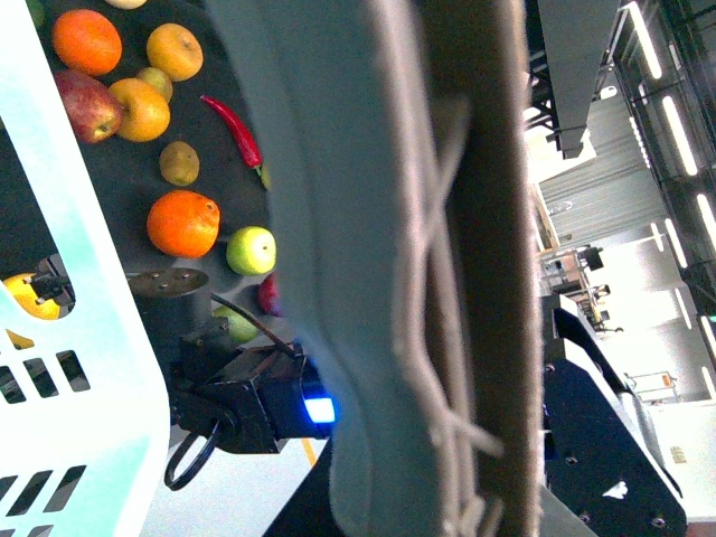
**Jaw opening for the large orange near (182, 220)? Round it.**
0.09 m

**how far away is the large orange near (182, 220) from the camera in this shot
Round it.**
0.58 m

